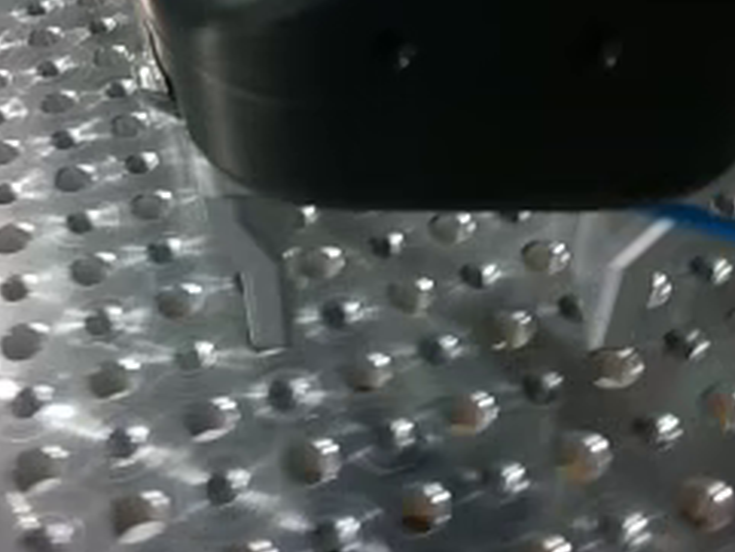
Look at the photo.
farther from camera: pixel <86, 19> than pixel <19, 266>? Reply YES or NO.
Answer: YES
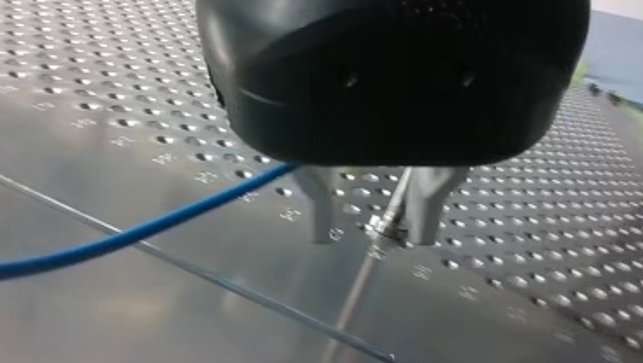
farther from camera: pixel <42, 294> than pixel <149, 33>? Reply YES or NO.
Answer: NO
